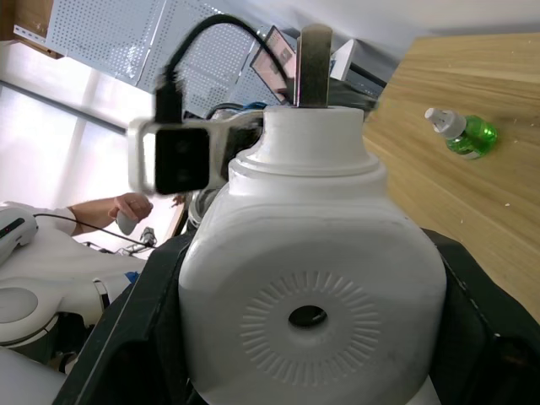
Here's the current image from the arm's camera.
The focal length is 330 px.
Input: Grasp planning: width of the bottle at (471, 137) in mm? Format: JSON
Output: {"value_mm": 42}
Input: The white cap or the bottle at (471, 137): which one's larger? Format: JSON
Output: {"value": "bottle"}
Input: Distance from the bottle at (471, 137) to the white cap at (450, 124) in mm? Format: JSON
Output: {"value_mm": 35}
